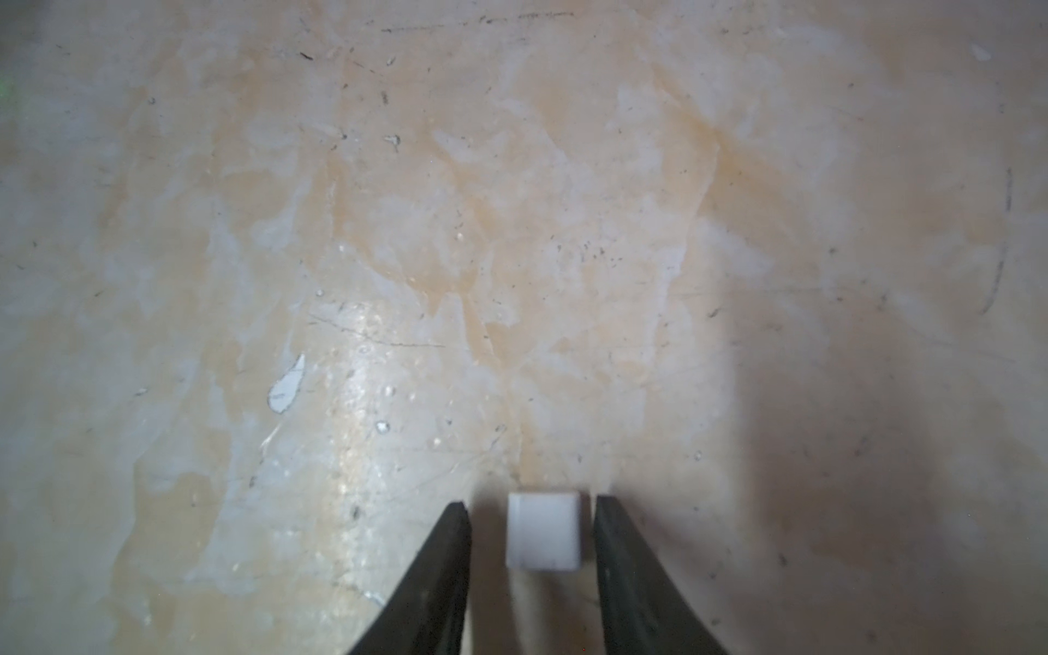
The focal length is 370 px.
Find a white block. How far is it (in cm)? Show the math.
Position in the image: (543, 547)
Edges: (507, 531), (579, 531)
Apparent size = 579 - 507 = 72 px
True size ~ 1.9 cm
Depth = focal length * true size / apparent size = 370 * 1.9 / 72 = 9.8 cm
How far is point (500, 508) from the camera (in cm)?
10.2
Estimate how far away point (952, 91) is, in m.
0.120
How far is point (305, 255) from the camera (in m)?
0.121
